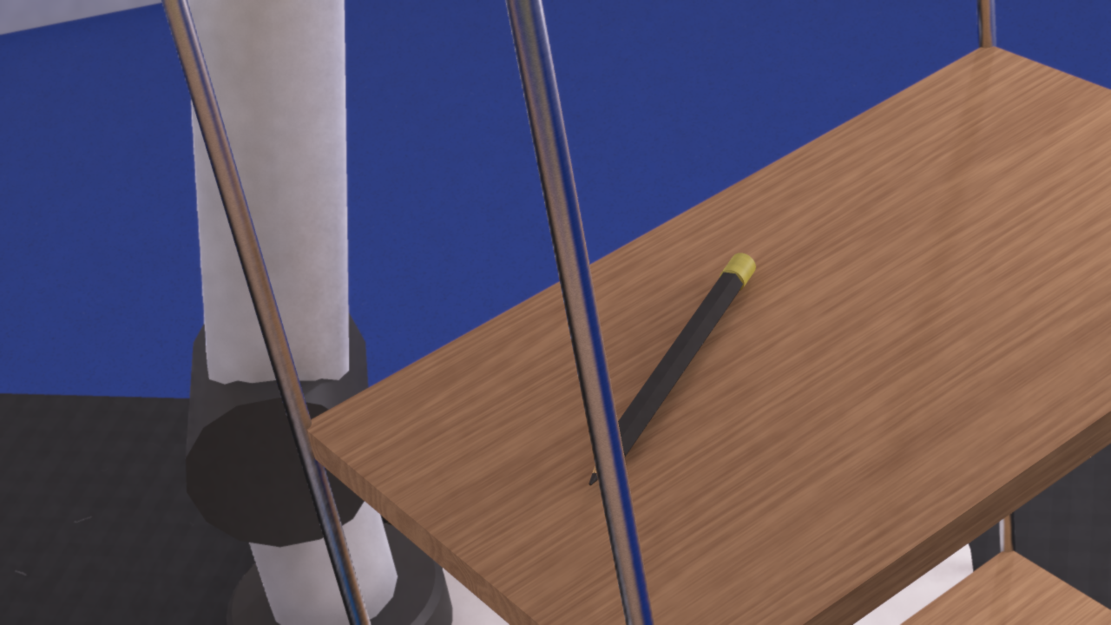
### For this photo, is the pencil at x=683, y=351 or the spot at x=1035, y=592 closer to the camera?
pencil at x=683, y=351

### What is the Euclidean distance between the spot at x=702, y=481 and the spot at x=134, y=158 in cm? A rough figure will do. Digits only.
273

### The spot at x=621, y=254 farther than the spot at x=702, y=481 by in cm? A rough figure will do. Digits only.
13

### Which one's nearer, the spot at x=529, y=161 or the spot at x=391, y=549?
spot at x=391, y=549

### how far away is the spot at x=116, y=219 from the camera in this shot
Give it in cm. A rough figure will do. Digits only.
313

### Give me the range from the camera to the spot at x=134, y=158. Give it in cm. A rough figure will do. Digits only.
329

